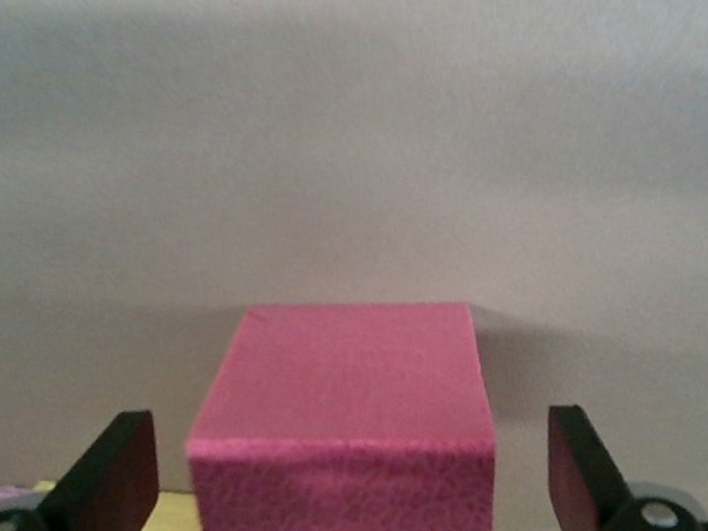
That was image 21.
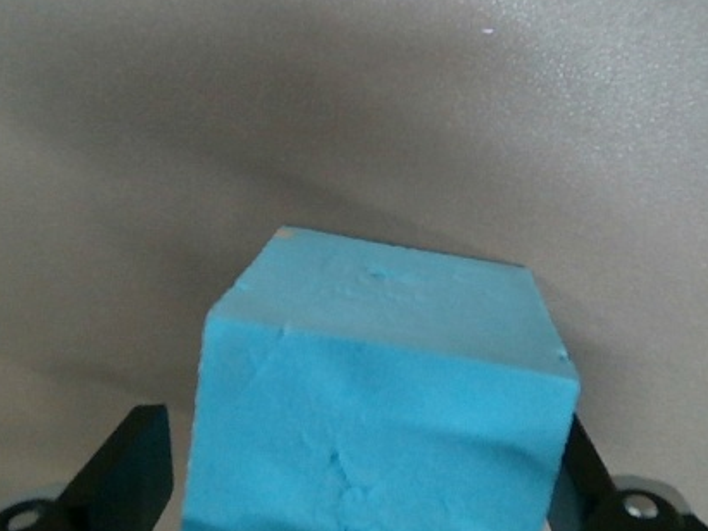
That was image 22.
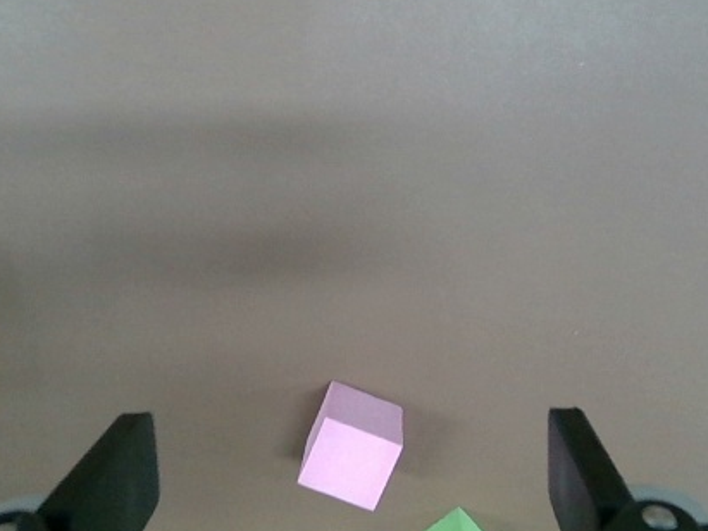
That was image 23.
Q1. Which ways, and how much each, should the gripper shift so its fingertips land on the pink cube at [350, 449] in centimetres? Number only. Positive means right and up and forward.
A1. (-2.2, -18.2, +31.0)

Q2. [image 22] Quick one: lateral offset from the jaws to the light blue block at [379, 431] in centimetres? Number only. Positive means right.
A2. +0.7

